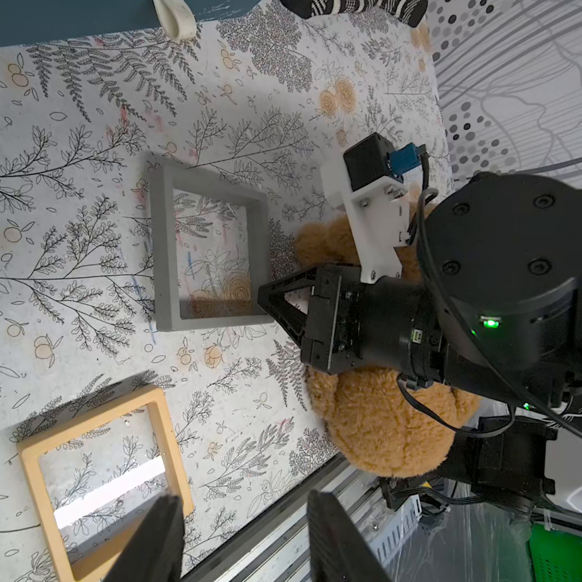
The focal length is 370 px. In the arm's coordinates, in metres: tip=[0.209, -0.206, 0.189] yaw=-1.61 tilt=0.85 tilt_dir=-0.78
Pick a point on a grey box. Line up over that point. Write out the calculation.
Grey box: pixel (169, 177)
Spot straight below the gripper: (68, 412)
Gap right in the picture ≈ 0.064 m
Gap up in the picture ≈ 0.164 m
Picture right, in the arm's axes = (cos(yaw), sin(yaw)) = (cos(-1.61), sin(-1.61)) = (-0.039, -0.999)
Picture up, in the arm's axes = (-sin(yaw), cos(yaw)) = (0.999, -0.039)
Move = gap right × picture right + gap up × picture up = 0.064 × (-0.039, -0.999) + 0.164 × (0.999, -0.039) = (0.161, -0.070) m
Target = tip + move = (0.209, -0.206) + (0.161, -0.070) = (0.370, -0.276) m
Distance to move = √(0.161² + (-0.070)²) = 0.176 m
Lined up before moving (within 0.02 m)? 0.176 ≥ 0.02, so no
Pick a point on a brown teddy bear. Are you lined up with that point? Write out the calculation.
Brown teddy bear: pixel (391, 441)
Spot straight below the gripper: (68, 412)
Gap right in the picture ≈ 0.256 m
Gap up in the picture ≈ -0.039 m
Picture right, in the arm's axes = (cos(yaw), sin(yaw)) = (cos(-1.61), sin(-1.61)) = (-0.039, -0.999)
Picture up, in the arm's axes = (-sin(yaw), cos(yaw)) = (0.999, -0.039)
Move = gap right × picture right + gap up × picture up = 0.256 × (-0.039, -0.999) + (-0.039) × (0.999, -0.039) = (-0.049, -0.254) m
Target = tip + move = (0.209, -0.206) + (-0.049, -0.254) = (0.160, -0.460) m
Distance to move = √((-0.049)² + (-0.254)²) = 0.259 m
Lined up (within 0.02 m)? 0.259 ≥ 0.02, so no
